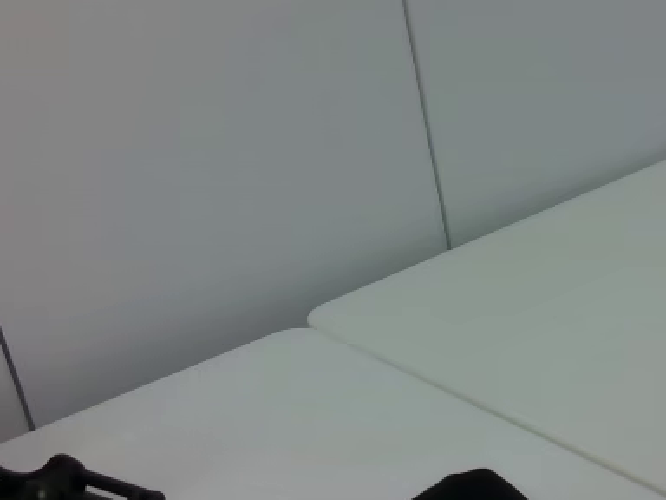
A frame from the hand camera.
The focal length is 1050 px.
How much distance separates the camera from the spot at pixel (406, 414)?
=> About 27.0 inches
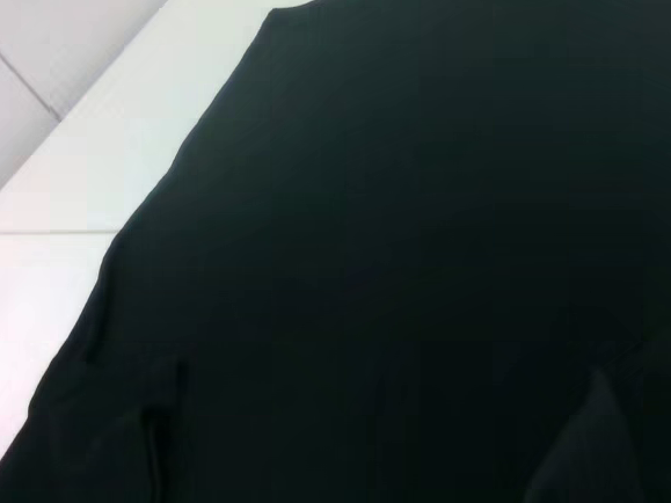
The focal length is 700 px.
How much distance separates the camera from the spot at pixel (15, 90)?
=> About 32.6 inches
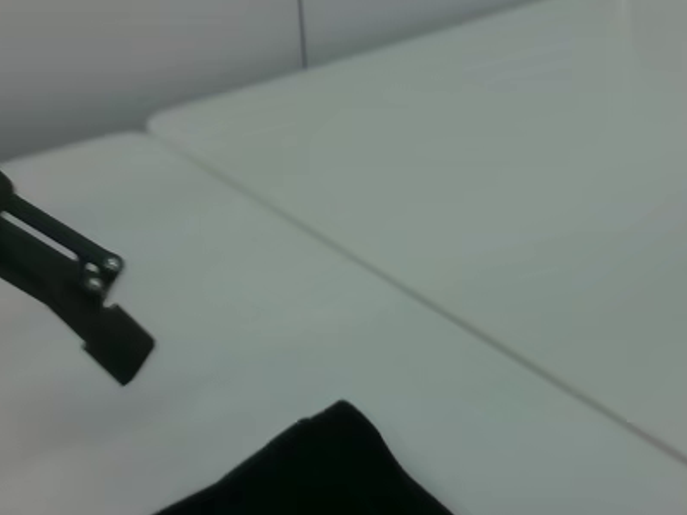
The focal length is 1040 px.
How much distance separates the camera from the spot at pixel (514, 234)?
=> About 25.3 inches
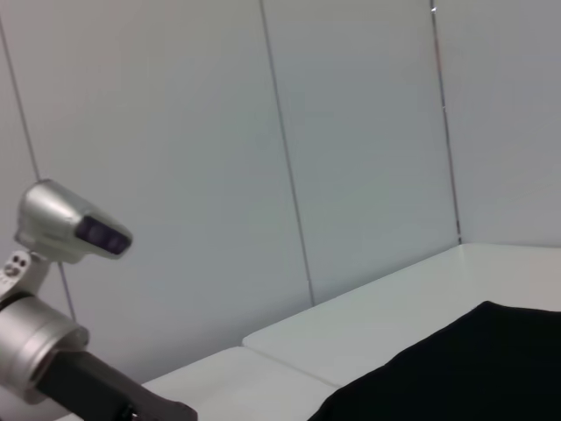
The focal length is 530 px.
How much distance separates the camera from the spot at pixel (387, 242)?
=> About 42.6 inches
